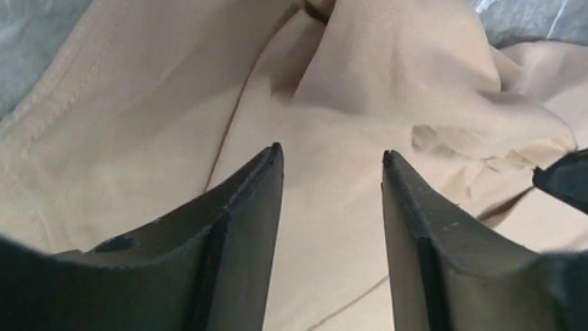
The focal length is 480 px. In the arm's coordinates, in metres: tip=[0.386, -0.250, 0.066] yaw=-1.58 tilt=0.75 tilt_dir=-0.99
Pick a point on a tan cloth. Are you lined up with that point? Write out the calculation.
Tan cloth: at (199, 62)
Going straight down, the gripper lands at: (256, 98)
Gap right in the picture ≈ -0.020 m
Gap up in the picture ≈ 0.021 m
Picture right, in the arm's axes = (cos(yaw), sin(yaw)) = (cos(-1.58), sin(-1.58)) = (-0.009, -1.000)
Picture up, in the arm's axes = (-sin(yaw), cos(yaw)) = (1.000, -0.009)
Move = gap right × picture right + gap up × picture up = -0.020 × (-0.009, -1.000) + 0.021 × (1.000, -0.009) = (0.021, 0.020) m
Target = tip + move = (0.386, -0.250) + (0.021, 0.020) = (0.407, -0.230) m
Distance to move = √(0.021² + 0.020²) = 0.029 m
Lined up (within 0.02 m)? 0.029 ≥ 0.02, so no
